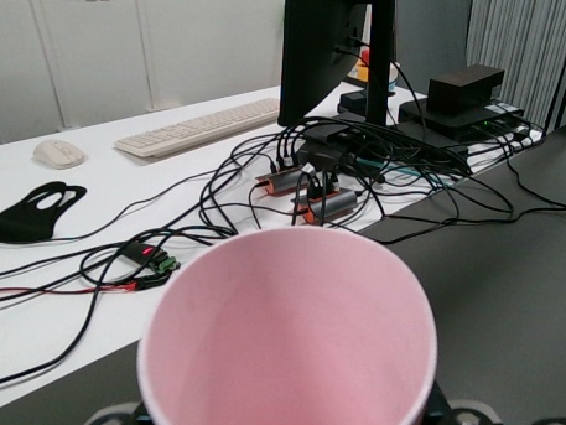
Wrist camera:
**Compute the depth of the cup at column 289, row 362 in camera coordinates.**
6.2 in

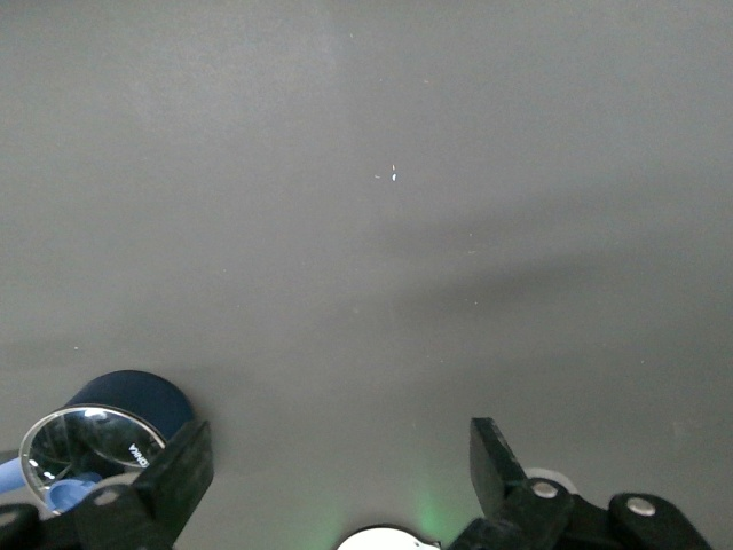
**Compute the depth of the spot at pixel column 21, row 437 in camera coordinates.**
23.4 in

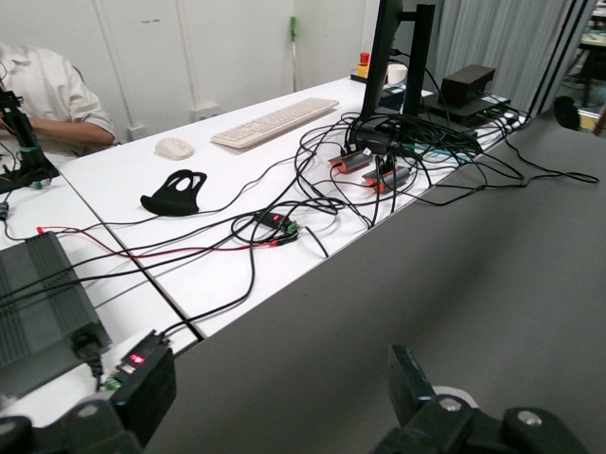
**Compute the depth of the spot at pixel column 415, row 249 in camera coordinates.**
25.8 in

